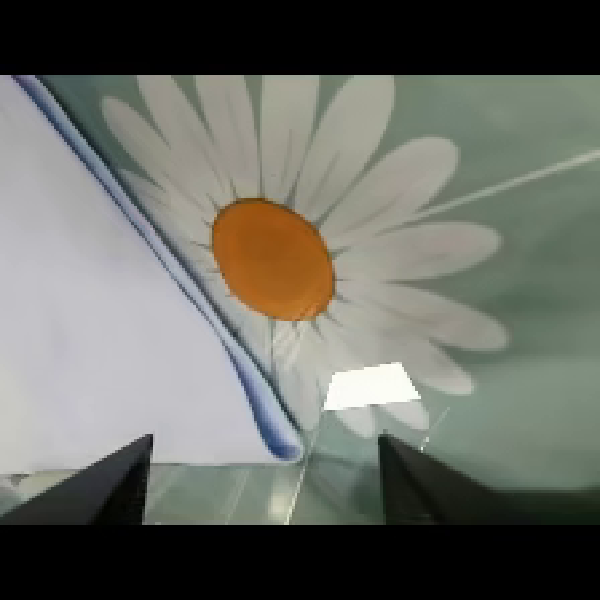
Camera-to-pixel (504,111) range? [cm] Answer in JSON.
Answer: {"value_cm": 12.1}
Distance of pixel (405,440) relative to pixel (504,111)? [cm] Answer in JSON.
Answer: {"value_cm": 10.3}
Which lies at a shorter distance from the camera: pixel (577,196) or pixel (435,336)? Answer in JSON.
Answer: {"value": "pixel (577,196)"}
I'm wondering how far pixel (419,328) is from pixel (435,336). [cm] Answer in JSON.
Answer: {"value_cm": 0.5}
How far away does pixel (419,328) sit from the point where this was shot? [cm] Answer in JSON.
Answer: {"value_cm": 16.1}
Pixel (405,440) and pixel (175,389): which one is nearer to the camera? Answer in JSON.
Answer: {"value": "pixel (405,440)"}
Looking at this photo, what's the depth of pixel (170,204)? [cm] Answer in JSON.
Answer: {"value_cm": 18.4}
